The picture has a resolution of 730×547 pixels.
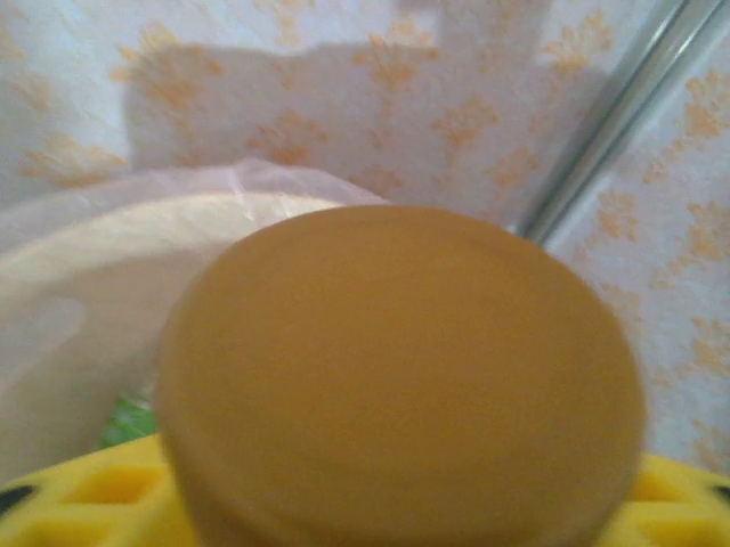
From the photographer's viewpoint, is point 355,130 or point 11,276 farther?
point 355,130

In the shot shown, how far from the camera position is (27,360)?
7.25 inches

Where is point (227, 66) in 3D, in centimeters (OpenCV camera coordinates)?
(-8.5, -12.1, 26.4)

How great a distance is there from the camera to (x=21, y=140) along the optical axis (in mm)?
263

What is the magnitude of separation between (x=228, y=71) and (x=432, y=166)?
19.2 cm

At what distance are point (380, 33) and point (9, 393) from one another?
26.8 centimetres

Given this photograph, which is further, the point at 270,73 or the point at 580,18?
the point at 580,18

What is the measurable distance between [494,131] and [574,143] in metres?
0.090

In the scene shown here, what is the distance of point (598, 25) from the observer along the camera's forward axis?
0.317 m

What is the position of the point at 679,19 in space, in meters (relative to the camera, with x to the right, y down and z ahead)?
(0.212, -0.172, 0.303)

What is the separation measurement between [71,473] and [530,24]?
13.50 inches

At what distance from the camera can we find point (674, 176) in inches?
13.73

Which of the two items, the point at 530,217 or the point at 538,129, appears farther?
the point at 530,217

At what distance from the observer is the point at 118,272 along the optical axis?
19.7 centimetres

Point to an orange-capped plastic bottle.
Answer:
(399,376)

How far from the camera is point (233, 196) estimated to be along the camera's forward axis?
0.627 feet

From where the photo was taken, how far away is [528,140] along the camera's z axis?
0.401 meters

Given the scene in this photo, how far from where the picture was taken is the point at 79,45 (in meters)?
0.231
